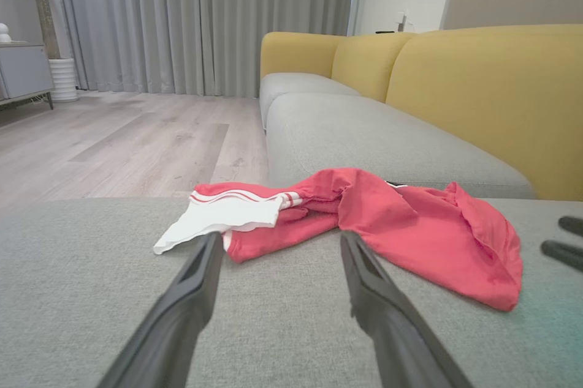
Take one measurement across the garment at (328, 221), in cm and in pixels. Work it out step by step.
Real span ≈ 37.1 cm
Edge pixels: (190, 198), (518, 253)
Span in the image = √((518 − 190)² + (253 − 198)²) = 333 px
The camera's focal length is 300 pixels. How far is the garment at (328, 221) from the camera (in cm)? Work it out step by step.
Distance from the camera = focal length × real span / span in the image = 300 × 37.1 / 333 = 33.4 cm
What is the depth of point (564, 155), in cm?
63.6
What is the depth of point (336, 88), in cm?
176.0
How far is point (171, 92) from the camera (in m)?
3.338
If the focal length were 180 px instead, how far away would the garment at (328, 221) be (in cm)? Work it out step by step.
Distance from the camera = focal length × real span / span in the image = 180 × 37.1 / 333 = 20.1 cm
